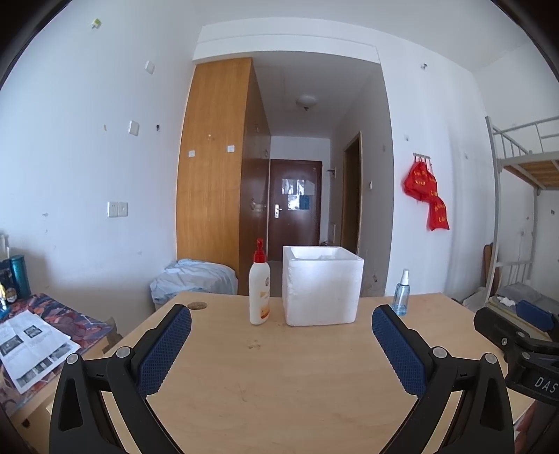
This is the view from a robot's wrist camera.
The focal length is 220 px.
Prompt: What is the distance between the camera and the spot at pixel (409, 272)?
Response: 1641mm.

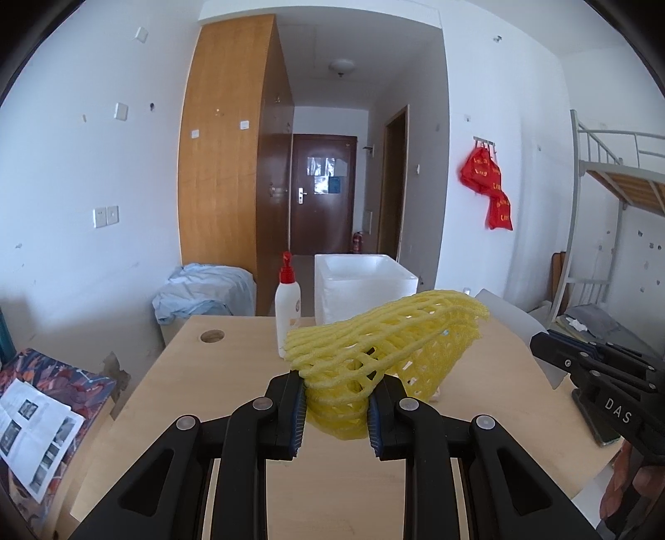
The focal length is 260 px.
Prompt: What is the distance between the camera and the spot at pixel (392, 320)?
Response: 105mm.

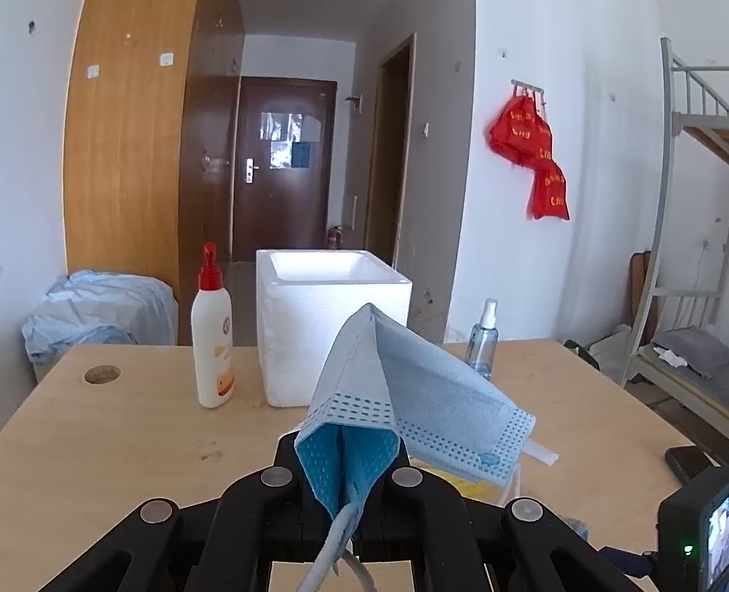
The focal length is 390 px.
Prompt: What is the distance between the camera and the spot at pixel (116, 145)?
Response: 1336mm.

